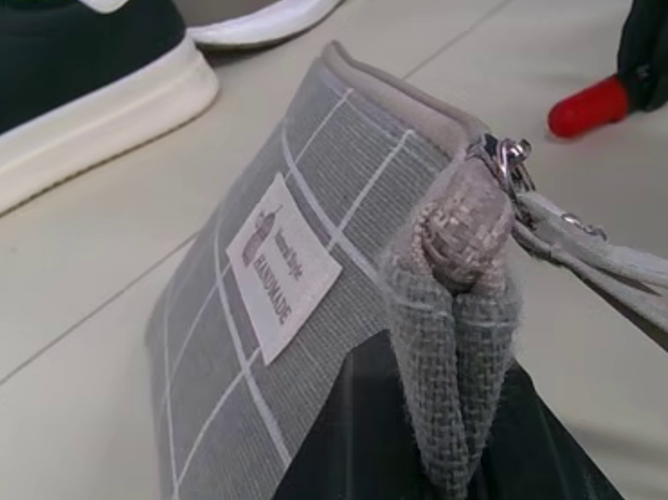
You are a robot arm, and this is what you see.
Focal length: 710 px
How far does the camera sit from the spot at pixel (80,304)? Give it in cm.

29.6

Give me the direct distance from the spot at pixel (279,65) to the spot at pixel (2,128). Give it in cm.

17.7

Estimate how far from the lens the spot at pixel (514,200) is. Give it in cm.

8.3

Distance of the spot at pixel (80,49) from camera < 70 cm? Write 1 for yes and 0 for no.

1

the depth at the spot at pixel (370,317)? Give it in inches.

4.5

